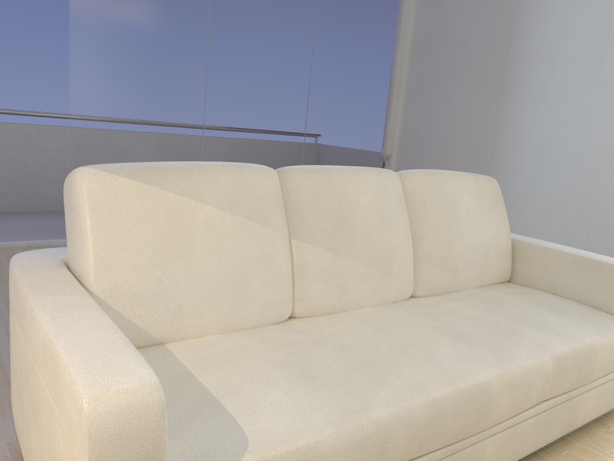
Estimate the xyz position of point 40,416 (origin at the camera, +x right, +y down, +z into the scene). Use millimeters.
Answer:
(-539, 377, 1076)

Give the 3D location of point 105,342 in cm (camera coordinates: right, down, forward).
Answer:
(-37, 21, 98)

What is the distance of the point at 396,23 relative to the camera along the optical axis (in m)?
5.15

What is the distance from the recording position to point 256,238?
1610 millimetres

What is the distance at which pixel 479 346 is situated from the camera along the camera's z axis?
1621 millimetres

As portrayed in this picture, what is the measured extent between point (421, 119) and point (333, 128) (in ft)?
2.96

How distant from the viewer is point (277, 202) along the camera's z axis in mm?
1703

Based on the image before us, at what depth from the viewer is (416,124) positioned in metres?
5.23

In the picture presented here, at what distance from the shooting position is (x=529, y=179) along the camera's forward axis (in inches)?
170

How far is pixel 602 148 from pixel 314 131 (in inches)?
91.2

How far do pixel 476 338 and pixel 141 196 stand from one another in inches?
43.5

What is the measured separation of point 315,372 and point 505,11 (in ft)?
13.4

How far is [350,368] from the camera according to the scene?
140cm

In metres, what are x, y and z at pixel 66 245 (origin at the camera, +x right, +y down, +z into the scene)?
(-1.69, 0.11, 3.73)

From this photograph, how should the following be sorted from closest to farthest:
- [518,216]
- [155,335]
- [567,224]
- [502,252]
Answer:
[155,335] → [502,252] → [567,224] → [518,216]

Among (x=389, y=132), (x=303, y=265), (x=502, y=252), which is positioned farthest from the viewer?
(x=389, y=132)

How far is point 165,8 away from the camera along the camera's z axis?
382 centimetres

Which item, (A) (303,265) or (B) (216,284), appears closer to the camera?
(B) (216,284)

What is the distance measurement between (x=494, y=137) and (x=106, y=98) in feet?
10.2

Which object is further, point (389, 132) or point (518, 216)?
point (389, 132)

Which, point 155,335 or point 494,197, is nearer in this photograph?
point 155,335

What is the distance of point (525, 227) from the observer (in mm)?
4350

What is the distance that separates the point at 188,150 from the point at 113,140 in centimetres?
58
